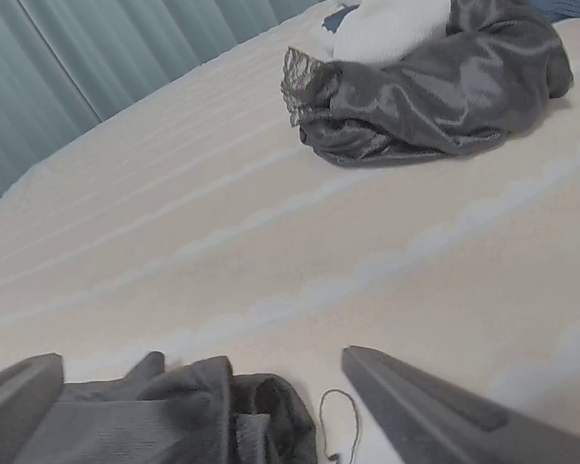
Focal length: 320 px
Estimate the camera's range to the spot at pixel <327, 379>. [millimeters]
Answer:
That's 132 millimeters.
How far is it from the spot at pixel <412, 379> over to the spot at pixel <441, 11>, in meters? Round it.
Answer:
About 0.25 meters apart.
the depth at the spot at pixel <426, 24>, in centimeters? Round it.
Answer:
21 centimeters from the camera.
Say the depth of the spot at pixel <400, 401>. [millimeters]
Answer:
The camera is 78 millimeters from the spot at pixel <400, 401>.
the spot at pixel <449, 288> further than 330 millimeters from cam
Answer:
no
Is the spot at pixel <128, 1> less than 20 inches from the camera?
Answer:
no
